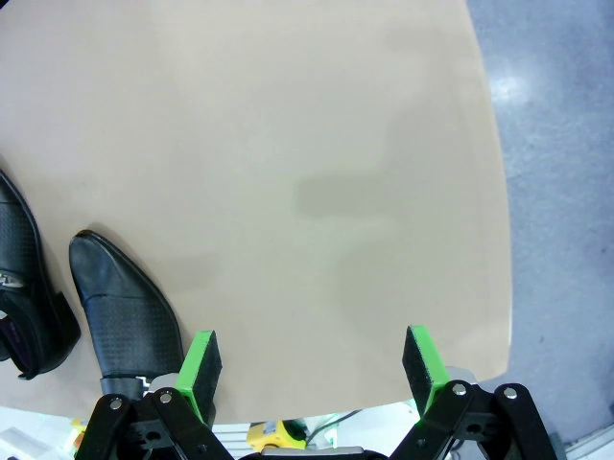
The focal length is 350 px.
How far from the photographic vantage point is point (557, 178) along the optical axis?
3.555 ft

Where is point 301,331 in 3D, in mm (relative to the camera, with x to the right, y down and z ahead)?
(-4, 93, 335)

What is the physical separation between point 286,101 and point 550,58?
1.250 meters

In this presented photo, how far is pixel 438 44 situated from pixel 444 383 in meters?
0.245

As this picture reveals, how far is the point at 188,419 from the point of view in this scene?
0.257 feet

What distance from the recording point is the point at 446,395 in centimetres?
8.4

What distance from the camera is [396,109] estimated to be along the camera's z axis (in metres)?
0.252

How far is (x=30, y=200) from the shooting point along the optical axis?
0.307 m

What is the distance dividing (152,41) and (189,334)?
0.290 m

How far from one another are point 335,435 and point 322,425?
2.8cm

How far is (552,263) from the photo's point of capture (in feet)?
3.957

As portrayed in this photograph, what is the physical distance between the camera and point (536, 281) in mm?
1242

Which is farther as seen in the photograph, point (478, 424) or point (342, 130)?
point (342, 130)

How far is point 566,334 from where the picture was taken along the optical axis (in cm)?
133.1

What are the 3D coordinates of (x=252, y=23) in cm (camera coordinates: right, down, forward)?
(-4.1, -16.6, 23.5)

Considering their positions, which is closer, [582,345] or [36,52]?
[36,52]

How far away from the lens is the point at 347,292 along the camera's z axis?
0.315 meters

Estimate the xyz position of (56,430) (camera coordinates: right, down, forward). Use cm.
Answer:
(-65.1, 50.7, 63.5)

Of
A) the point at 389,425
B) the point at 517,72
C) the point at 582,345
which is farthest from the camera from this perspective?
the point at 582,345

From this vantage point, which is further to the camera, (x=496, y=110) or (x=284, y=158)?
(x=496, y=110)

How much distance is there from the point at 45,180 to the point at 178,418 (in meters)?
0.345

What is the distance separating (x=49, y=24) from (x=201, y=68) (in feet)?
0.631

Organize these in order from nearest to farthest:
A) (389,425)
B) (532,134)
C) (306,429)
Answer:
(389,425) → (306,429) → (532,134)
